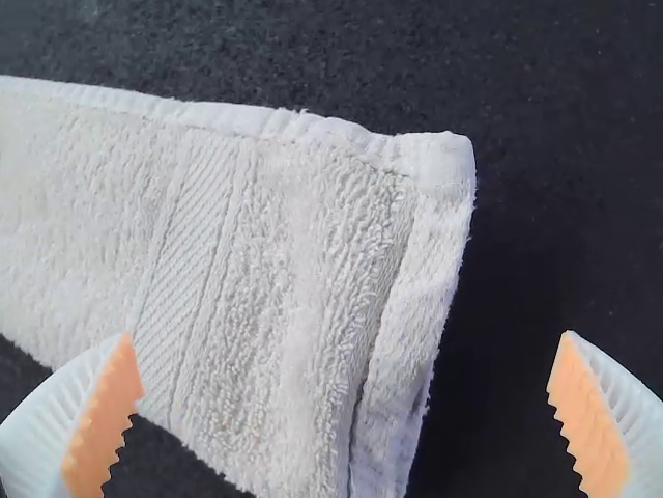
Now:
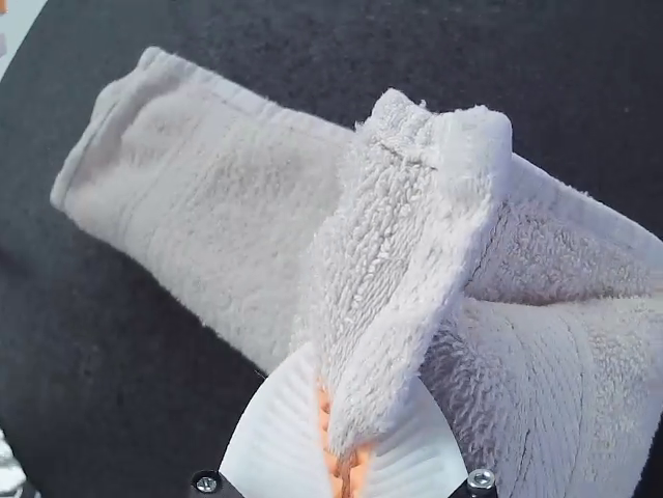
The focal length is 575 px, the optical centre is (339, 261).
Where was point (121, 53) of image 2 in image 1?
out of view
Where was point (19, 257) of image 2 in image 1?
out of view
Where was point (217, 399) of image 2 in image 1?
out of view
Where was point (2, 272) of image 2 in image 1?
out of view
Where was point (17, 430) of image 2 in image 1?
out of view
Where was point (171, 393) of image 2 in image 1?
out of view
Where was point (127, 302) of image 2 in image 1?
out of view
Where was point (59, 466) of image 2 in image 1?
out of view
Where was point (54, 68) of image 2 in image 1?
out of view
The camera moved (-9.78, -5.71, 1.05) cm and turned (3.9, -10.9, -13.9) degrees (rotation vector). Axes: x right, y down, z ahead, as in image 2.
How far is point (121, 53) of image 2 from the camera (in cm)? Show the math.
Same point in image 1: out of view, so can't triangulate
Estimated depth ≈ 34.4 cm
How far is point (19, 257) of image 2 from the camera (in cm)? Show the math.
Same point in image 1: out of view, so can't triangulate
Estimated depth ≈ 35.1 cm
